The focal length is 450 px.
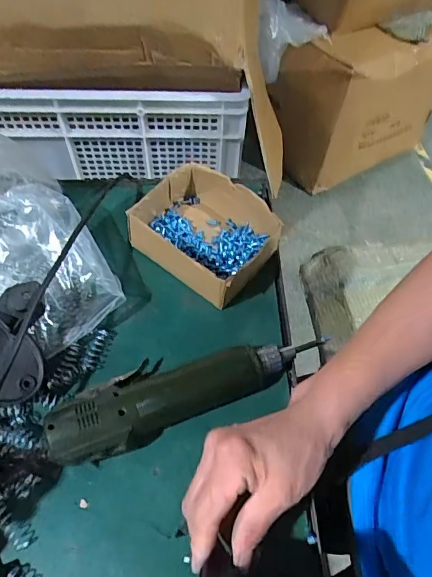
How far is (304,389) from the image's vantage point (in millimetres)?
350

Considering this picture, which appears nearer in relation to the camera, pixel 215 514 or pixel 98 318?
pixel 215 514

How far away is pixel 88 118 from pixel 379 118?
2.513 ft

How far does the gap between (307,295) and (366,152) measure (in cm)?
80.5

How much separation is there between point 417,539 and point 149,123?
0.726m

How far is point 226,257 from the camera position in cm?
46.6

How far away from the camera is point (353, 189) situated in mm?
1414

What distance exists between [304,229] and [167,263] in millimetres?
951

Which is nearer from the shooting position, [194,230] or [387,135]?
[194,230]

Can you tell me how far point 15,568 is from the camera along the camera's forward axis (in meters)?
0.326

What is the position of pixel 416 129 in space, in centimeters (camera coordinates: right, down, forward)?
(57.6, -45.6, 130.5)

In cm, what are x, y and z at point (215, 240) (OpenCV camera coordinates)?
(-0.1, -5.2, 48.6)

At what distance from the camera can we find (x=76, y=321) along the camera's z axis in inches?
16.50

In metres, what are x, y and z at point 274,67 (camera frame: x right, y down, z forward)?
(0.148, -0.556, 1.143)

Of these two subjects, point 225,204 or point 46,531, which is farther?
point 225,204

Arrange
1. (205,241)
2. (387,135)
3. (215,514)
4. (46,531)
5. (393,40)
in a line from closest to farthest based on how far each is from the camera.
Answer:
(215,514)
(46,531)
(205,241)
(393,40)
(387,135)

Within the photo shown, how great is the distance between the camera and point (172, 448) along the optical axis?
1.256ft

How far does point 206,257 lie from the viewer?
18.29 inches

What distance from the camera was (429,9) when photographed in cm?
102.1

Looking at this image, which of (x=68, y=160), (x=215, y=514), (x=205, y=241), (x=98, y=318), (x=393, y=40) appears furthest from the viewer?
(x=393, y=40)

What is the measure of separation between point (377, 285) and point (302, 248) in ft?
2.213

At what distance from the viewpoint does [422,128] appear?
1.336 m

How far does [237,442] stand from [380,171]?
1300mm
